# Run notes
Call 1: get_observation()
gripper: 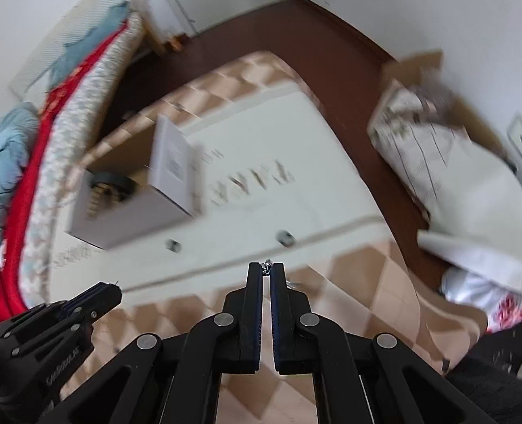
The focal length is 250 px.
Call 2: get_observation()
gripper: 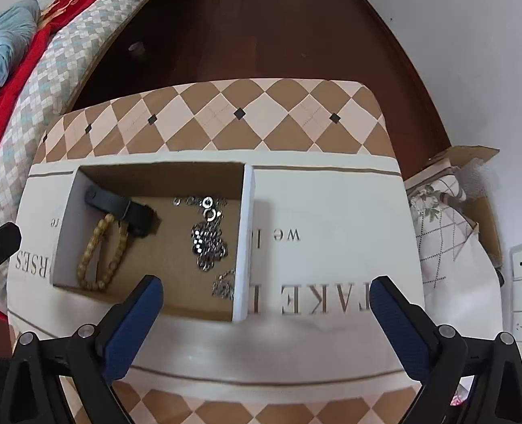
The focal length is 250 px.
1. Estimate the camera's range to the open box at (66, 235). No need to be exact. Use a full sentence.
The open box at (66, 235) appears at a camera distance of 183 mm.
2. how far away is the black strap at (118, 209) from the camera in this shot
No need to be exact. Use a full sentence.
Seen from the camera, the black strap at (118, 209) lies at a depth of 207 mm.
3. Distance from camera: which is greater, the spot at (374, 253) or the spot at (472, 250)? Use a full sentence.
Between the spot at (374, 253) and the spot at (472, 250), the greater distance from the camera belongs to the spot at (472, 250).
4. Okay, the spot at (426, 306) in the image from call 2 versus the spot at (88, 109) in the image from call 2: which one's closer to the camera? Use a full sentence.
In the comparison between the spot at (426, 306) in the image from call 2 and the spot at (88, 109) in the image from call 2, the closer to the camera is the spot at (88, 109) in the image from call 2.
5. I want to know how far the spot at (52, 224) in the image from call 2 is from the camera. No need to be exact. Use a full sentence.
The range from the camera to the spot at (52, 224) in the image from call 2 is 253 mm.
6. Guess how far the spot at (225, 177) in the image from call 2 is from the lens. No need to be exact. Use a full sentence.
Seen from the camera, the spot at (225, 177) in the image from call 2 lies at a depth of 215 mm.
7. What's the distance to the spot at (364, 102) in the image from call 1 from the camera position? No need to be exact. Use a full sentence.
The estimated depth of the spot at (364, 102) in the image from call 1 from the camera is 843 mm.
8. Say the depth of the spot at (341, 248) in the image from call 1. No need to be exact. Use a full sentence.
From the look of it, the spot at (341, 248) in the image from call 1 is 221 mm from the camera.
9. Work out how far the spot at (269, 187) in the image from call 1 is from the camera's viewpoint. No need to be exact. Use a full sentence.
Seen from the camera, the spot at (269, 187) in the image from call 1 lies at a depth of 273 mm.
